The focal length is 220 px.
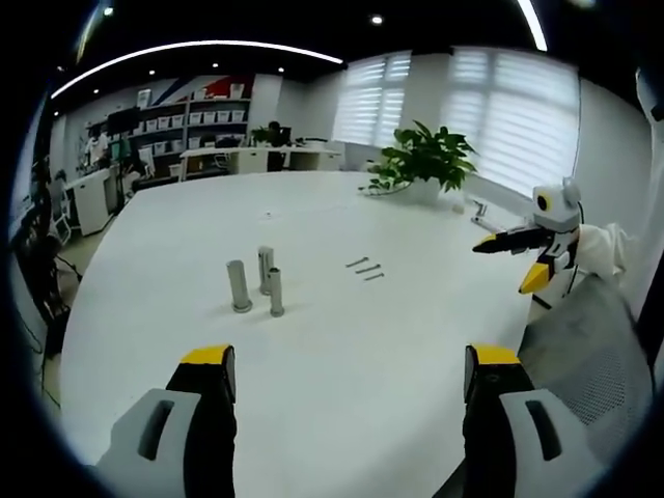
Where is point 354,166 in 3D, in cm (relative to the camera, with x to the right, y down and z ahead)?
(6.7, -70.9, 169.5)

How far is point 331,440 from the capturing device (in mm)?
134

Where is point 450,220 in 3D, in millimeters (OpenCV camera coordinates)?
(394, -124, 755)

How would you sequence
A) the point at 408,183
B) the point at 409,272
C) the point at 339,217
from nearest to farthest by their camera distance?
the point at 409,272 < the point at 339,217 < the point at 408,183

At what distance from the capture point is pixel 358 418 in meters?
0.156

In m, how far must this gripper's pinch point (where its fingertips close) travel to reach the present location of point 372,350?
0.128

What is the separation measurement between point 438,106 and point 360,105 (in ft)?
5.109

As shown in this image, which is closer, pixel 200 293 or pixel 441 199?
pixel 200 293

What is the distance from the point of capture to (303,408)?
0.520 ft

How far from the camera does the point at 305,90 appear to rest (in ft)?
14.523

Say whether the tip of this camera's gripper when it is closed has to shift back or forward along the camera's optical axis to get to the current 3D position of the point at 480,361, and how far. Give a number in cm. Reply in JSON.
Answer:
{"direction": "back", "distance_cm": 3.1}

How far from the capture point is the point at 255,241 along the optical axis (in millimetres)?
403

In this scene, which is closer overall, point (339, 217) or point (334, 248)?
point (334, 248)

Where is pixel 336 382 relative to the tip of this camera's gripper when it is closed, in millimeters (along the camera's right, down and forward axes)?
(-13, 68, 73)

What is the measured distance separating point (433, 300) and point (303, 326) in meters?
0.205

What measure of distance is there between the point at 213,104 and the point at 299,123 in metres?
2.270

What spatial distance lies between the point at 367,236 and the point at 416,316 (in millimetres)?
253

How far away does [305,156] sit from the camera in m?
3.299

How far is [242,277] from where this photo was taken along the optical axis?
230mm

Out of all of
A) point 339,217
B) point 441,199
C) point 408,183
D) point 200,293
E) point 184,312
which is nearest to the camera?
point 184,312

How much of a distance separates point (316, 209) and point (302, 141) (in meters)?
3.521

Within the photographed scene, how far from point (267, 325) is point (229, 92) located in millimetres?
5563

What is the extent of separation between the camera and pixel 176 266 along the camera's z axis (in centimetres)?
29.0

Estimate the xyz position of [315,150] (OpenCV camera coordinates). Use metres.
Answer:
(-0.448, -1.521, 2.991)

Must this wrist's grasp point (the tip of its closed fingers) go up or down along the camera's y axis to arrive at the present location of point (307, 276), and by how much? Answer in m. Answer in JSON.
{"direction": "up", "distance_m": 0.023}

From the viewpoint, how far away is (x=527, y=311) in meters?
0.315

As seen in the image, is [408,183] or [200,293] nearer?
[200,293]
